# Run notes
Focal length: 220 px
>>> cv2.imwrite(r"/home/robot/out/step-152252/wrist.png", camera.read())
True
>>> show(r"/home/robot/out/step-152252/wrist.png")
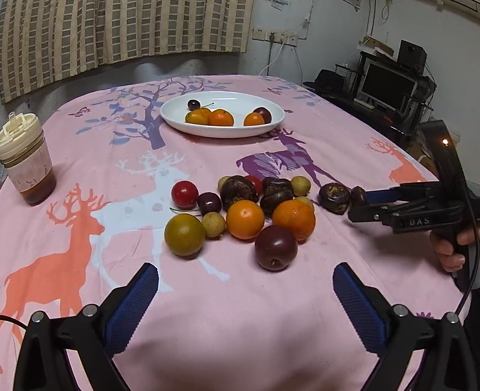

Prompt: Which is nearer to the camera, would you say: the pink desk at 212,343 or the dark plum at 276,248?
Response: The pink desk.

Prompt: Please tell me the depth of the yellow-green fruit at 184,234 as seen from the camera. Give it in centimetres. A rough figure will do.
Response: About 17 cm.

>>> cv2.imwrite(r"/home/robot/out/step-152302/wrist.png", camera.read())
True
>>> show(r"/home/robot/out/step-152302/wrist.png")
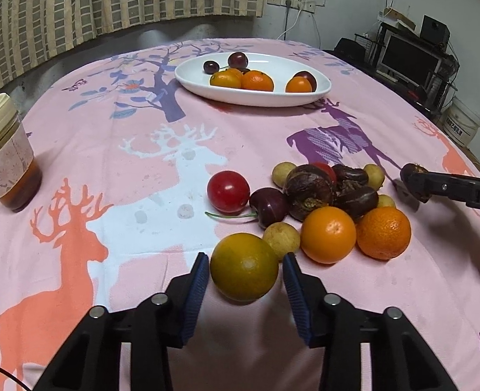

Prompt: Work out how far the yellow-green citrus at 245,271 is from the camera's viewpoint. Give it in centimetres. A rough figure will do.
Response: About 10 cm.

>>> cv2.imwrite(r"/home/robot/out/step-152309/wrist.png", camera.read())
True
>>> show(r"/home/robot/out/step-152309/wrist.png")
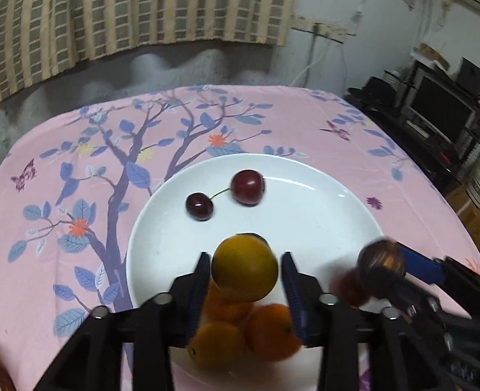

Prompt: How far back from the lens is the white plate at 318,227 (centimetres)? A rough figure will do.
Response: About 23 cm.

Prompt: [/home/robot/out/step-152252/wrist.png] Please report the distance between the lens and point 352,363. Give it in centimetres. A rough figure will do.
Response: About 11 cm.

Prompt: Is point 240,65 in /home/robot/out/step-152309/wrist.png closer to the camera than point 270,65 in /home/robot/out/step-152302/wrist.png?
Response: No.

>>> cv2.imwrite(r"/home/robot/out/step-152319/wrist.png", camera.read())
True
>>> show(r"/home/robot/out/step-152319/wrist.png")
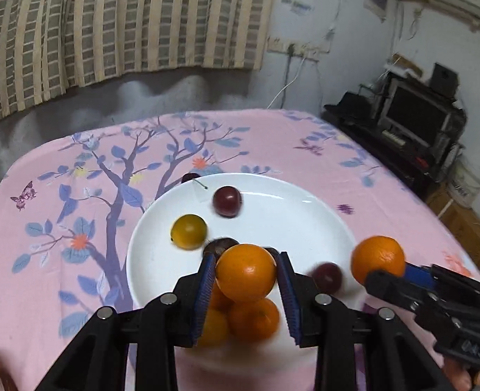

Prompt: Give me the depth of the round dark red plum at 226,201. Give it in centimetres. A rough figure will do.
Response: About 26 cm.

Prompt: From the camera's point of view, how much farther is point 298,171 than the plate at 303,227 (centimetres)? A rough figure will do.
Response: About 11 cm.

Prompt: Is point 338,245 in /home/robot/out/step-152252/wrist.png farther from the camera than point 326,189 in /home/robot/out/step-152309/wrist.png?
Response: No.

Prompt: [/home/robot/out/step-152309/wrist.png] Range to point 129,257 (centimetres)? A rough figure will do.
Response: About 16 cm.

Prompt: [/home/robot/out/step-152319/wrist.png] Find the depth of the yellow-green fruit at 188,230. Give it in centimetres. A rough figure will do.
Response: About 22 cm.

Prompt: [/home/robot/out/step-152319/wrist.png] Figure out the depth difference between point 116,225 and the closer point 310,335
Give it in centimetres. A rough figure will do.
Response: About 18 cm.

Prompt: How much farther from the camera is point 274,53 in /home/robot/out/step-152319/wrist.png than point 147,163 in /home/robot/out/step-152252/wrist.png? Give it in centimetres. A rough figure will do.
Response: 59 cm.

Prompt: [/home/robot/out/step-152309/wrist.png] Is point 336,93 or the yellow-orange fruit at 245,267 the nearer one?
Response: The yellow-orange fruit at 245,267.

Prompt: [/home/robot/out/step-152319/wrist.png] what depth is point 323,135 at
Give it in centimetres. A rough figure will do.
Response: About 53 cm.

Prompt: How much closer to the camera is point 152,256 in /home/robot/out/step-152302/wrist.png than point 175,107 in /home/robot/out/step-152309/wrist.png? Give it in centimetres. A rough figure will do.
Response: 24 cm.

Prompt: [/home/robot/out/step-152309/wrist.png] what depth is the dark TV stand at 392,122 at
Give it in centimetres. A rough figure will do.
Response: About 81 cm.

